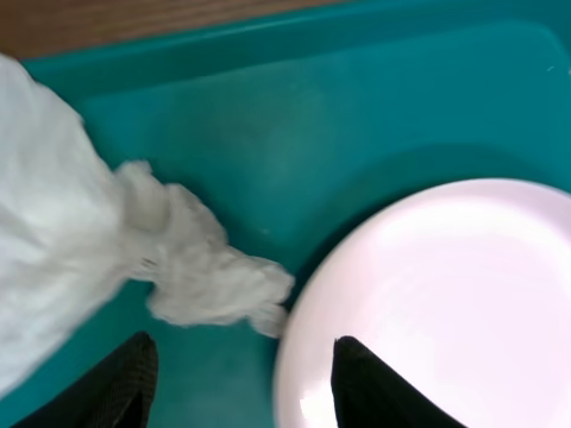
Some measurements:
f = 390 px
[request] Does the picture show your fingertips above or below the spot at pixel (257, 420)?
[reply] above
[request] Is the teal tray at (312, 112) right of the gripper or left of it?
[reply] right
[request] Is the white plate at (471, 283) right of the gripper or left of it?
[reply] right
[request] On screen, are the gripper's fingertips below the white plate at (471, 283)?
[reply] yes
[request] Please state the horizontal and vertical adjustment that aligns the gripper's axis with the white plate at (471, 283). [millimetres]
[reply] 111 mm to the right, 41 mm down
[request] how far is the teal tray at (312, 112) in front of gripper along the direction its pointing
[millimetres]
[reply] 113 mm
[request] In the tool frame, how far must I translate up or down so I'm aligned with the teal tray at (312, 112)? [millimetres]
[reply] 36 mm up
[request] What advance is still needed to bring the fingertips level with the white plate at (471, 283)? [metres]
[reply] 0.085 m
